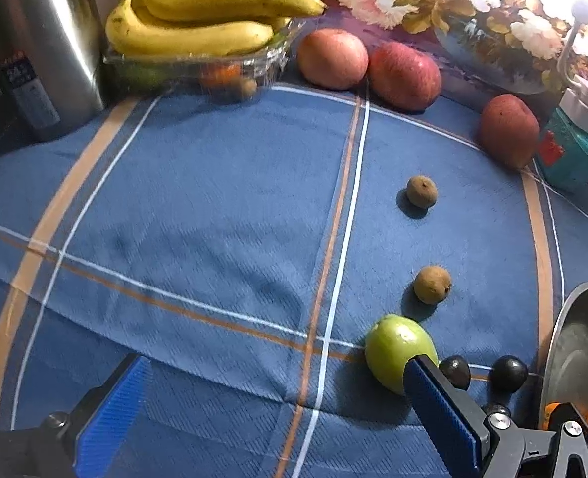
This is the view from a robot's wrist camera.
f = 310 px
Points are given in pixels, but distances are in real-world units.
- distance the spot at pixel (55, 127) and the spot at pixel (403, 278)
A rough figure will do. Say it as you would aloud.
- thirty-five centimetres
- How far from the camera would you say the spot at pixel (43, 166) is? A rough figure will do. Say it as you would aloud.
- twenty-two centimetres
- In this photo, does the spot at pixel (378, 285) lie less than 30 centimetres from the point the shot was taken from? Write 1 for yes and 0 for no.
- 1
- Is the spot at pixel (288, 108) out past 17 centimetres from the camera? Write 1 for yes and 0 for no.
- 1
